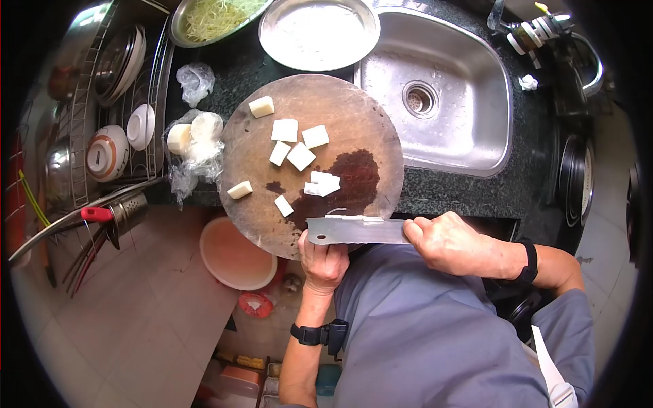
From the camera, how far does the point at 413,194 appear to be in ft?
1.228

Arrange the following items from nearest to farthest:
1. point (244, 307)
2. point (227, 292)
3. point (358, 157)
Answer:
point (358, 157) → point (227, 292) → point (244, 307)

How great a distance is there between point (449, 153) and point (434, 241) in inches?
15.39

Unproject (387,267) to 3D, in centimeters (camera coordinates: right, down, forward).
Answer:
(11.4, 9.6, 36.6)

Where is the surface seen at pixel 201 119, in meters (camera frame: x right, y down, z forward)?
(-0.211, -0.163, 0.284)

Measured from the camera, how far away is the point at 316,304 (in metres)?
0.349

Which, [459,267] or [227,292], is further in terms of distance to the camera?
[227,292]

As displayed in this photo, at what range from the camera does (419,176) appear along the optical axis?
363 mm

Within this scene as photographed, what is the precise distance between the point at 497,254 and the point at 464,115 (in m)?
0.458

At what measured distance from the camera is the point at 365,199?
1.094 feet

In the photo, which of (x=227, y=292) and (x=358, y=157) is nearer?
(x=358, y=157)

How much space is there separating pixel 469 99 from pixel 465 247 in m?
0.486

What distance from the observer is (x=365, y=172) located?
12.57 inches

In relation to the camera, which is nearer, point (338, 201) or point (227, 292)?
point (338, 201)

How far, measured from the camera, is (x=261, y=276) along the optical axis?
1059mm

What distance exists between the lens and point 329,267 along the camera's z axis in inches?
12.22

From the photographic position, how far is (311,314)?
1.121 feet

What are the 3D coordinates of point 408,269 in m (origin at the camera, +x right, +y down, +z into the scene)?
(0.139, 0.092, 0.323)

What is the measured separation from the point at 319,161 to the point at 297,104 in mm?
97

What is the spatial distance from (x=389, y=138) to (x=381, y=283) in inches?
9.50

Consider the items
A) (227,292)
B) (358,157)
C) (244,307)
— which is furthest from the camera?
(244,307)

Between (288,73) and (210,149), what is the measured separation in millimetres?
186

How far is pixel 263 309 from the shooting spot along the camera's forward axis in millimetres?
1293
